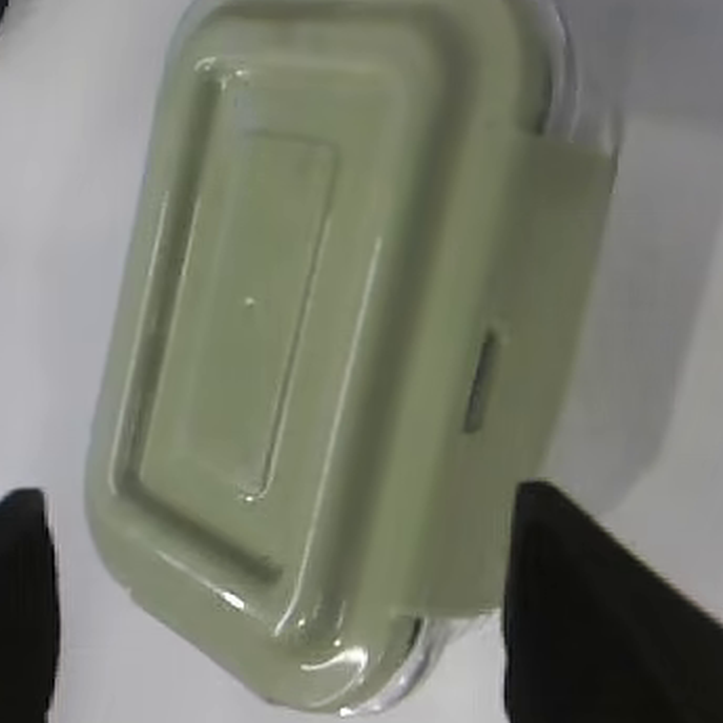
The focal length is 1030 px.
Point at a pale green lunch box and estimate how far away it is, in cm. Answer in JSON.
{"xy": [373, 209], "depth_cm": 18.3}
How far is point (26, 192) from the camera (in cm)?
37.8
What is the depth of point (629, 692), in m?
0.082
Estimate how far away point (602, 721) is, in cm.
8.8
